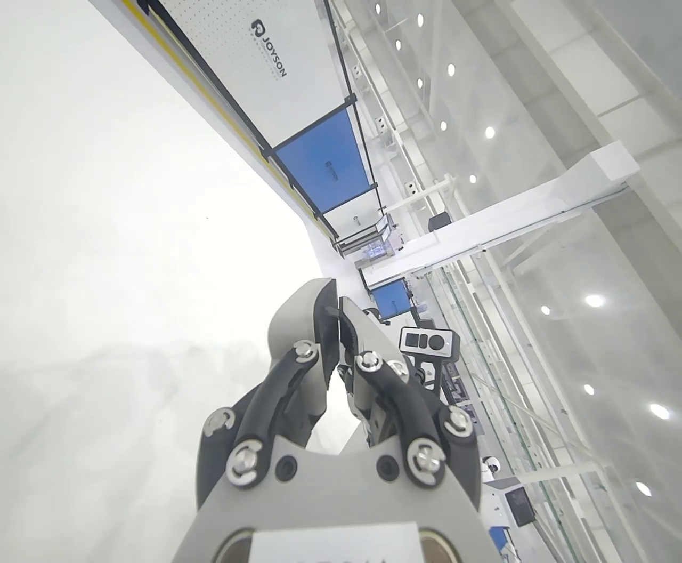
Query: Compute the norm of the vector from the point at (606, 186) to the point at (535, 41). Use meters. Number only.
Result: 1.80
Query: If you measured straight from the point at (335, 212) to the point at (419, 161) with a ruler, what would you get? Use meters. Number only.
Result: 3.09
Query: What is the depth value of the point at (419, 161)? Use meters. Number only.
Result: 5.20
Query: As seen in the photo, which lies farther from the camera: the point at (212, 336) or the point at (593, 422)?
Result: point at (593, 422)
